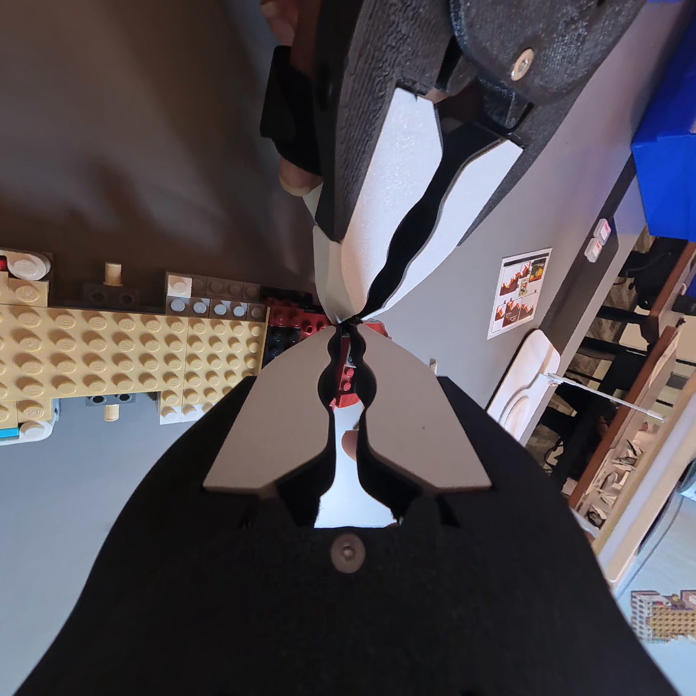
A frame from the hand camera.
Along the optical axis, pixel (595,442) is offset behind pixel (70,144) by 126.2 cm.
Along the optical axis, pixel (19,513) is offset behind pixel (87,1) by 3.4 cm.
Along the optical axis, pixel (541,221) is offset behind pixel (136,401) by 15.4 cm.
